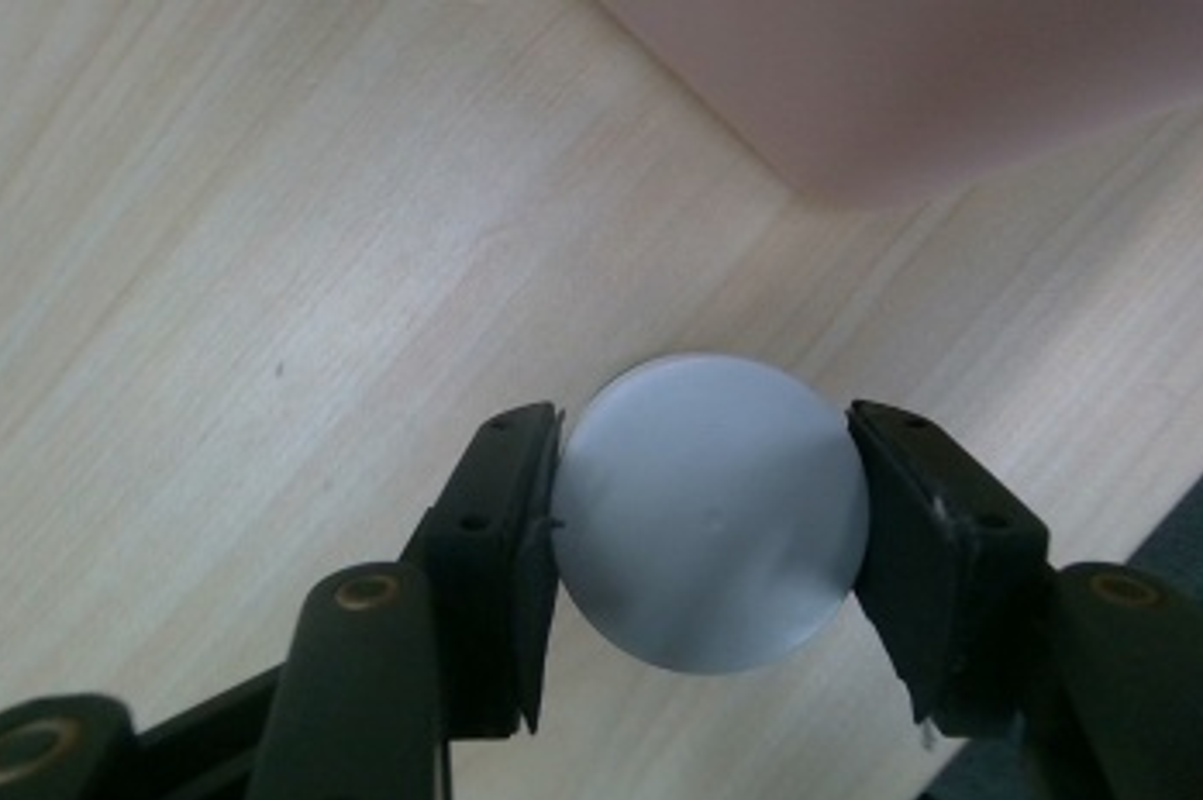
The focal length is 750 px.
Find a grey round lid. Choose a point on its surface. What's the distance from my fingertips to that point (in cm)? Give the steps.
Where the fingertips would meet: pixel (694, 463), depth ≈ 11.4 cm
Grey round lid: pixel (711, 512), depth ≈ 9.3 cm
Forward = object depth − fingertip depth = 9.3 − 11.4 = -2.1 cm
Right of the fingertips ≈ 0.0 cm
Down from the fingertips ≈ 0.5 cm
Distance = √(forward² + right² + down²) = √((-2.1)² + 0.0² + 0.5²) = 2.2 cm
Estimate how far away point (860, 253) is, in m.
0.15
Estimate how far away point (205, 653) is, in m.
0.15
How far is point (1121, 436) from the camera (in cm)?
16.4
